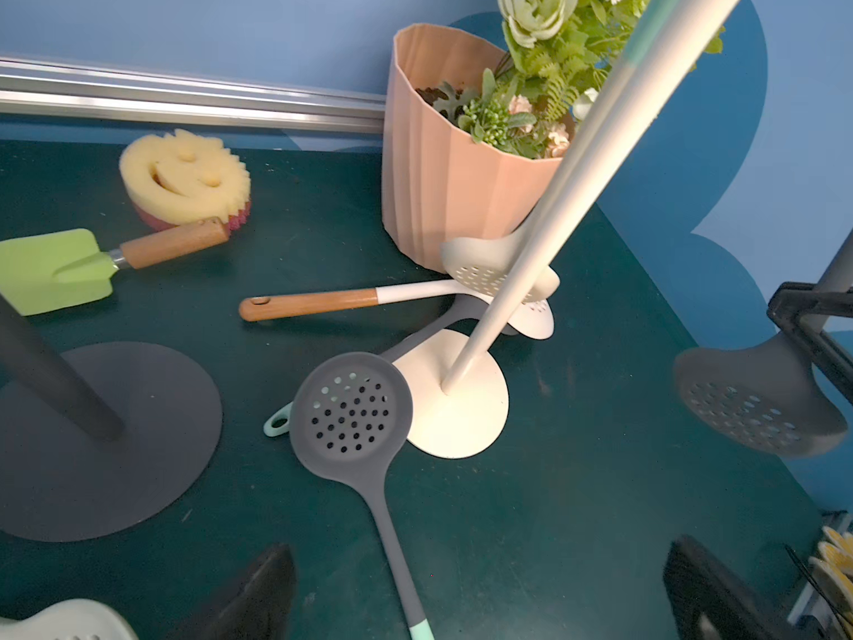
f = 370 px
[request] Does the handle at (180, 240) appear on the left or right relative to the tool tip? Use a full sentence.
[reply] With the gripper as reference, the handle at (180, 240) sits to the left.
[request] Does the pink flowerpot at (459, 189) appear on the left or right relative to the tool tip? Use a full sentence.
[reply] With the gripper as reference, the pink flowerpot at (459, 189) sits to the left.
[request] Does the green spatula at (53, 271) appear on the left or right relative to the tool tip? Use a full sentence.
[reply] With the gripper as reference, the green spatula at (53, 271) sits to the left.
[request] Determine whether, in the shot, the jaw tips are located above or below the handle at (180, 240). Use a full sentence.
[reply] In the shot, the jaw tips are below the handle at (180, 240).
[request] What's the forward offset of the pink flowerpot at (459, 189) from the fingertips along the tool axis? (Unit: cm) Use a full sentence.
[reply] Along where the gripper points, the separation between its tips and the pink flowerpot at (459, 189) is 30.9 cm.
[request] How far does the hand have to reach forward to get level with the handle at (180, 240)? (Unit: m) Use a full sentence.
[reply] Projected onto the approach axis, the distance from the fingertips to the handle at (180, 240) comes to 0.267 m.
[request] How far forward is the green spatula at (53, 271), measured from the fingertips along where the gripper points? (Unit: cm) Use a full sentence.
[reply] The fingertips would come level with the green spatula at (53, 271) after a forward move of 22.5 cm.
